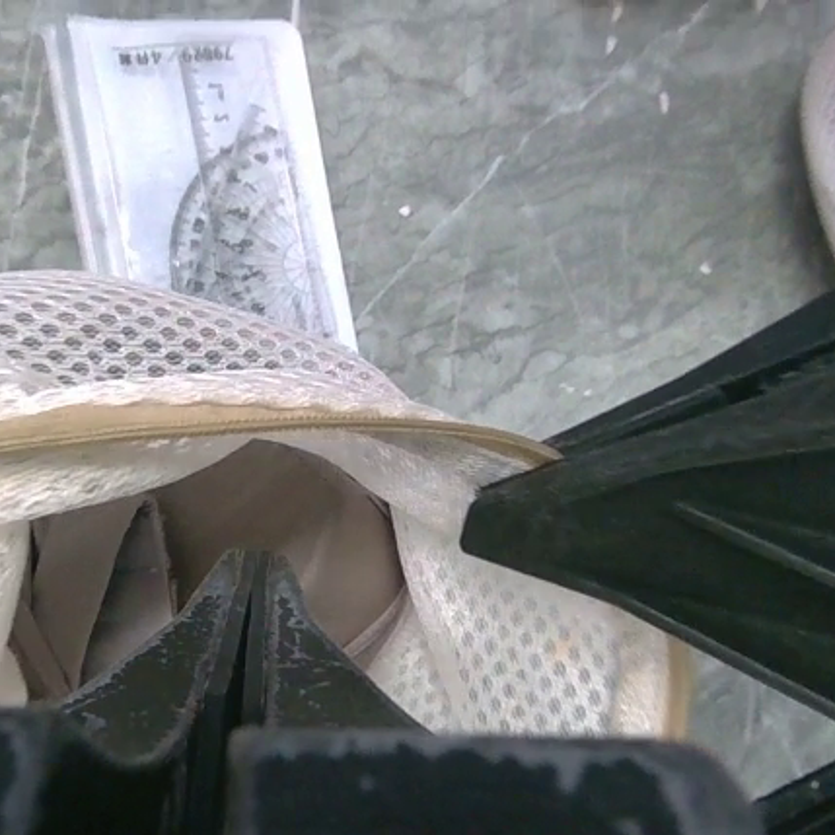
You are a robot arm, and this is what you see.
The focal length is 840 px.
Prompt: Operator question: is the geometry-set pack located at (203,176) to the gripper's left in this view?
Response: yep

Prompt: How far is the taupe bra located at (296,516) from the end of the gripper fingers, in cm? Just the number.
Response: 5.0

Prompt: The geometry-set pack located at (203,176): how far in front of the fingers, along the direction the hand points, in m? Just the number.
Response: 0.157

